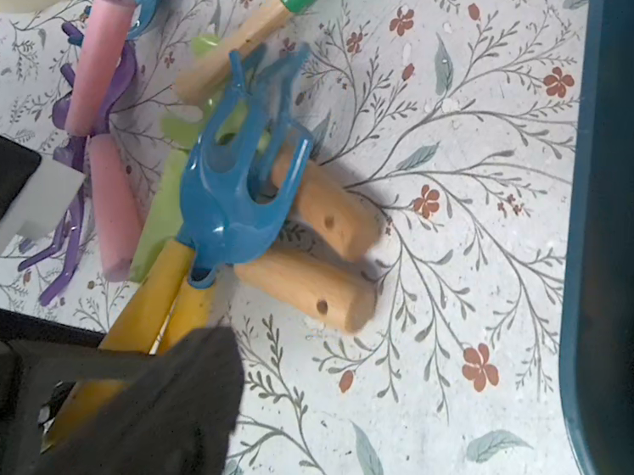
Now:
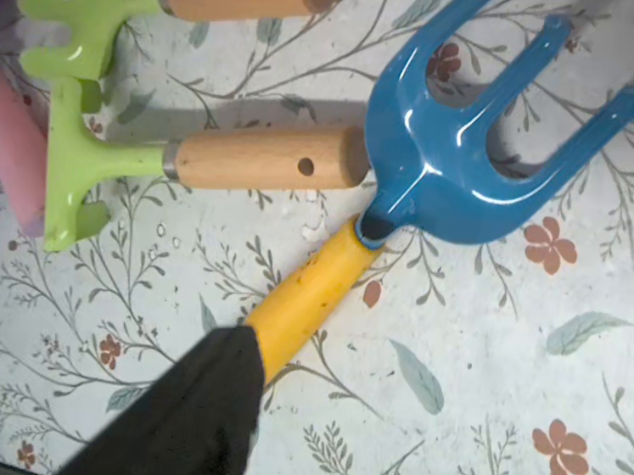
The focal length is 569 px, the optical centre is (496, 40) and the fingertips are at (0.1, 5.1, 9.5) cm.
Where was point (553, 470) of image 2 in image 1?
out of view
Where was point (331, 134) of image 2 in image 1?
[346, 283]
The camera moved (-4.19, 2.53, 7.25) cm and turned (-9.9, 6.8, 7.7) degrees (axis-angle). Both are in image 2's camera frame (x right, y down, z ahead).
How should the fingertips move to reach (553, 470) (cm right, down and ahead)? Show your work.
In image 1: out of view, so can't triangulate
Estimated depth ~ 19.5 cm
Right of the camera ~ 2.0 cm
Down from the camera ~ 13.8 cm
From the fingertips = (right, down, depth) - fingertips = (2.0, 13.8, 19.5) - (0.1, 5.1, 9.5) = (1.9, 8.7, 10.0) cm
If I closed now, would that point be between the fingertips? no
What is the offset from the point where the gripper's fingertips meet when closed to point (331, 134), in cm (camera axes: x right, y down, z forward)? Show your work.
In image 1: (346, 283)
Lens distortion: small, but non-square pixels can throw off triangulation
Estimated depth ~ 21.5 cm
Right of the camera ~ -6.2 cm
Down from the camera ~ 3.3 cm
From the fingertips = (right, down, depth) - fingertips = (-6.2, 3.3, 21.5) - (0.1, 5.1, 9.5) = (-6.3, -1.8, 12.0) cm
If I closed now, would that point be between the fingertips? no
